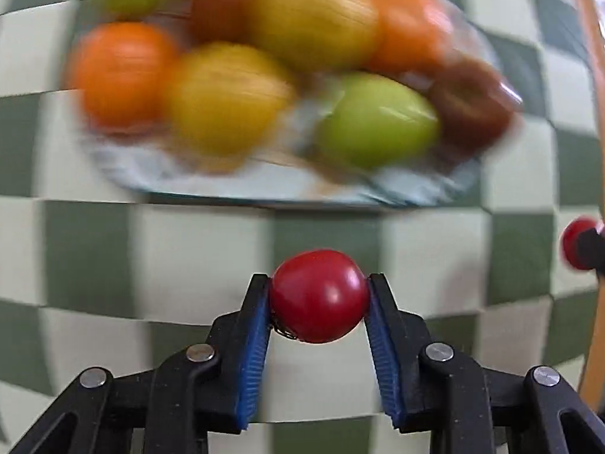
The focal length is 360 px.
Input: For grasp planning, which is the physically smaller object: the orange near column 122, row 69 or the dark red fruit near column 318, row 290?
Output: The dark red fruit.
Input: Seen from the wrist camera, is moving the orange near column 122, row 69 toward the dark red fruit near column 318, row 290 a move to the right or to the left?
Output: Right.
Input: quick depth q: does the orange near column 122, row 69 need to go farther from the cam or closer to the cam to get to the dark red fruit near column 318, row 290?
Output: Closer.
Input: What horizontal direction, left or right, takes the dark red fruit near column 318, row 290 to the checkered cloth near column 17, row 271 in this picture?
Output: Left.
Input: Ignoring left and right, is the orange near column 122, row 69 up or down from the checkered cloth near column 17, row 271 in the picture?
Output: Up.
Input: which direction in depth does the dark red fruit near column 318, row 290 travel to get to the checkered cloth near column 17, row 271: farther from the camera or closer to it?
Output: Farther.
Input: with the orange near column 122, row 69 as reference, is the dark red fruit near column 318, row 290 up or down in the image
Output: Down.
